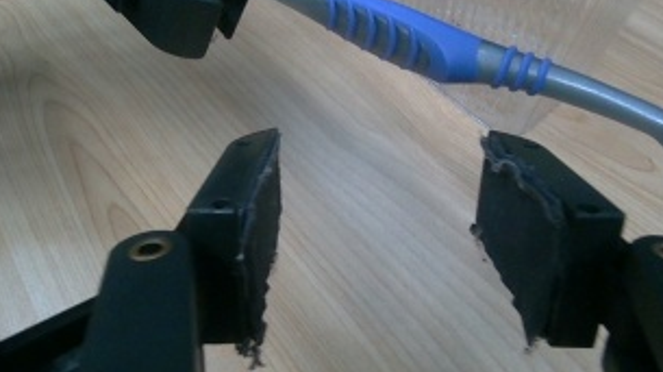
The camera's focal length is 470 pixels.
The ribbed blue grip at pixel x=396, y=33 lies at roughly 9 centimetres from the camera.
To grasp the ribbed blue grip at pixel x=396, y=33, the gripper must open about 1 centimetre.
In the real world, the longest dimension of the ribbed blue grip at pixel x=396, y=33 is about 3 centimetres.
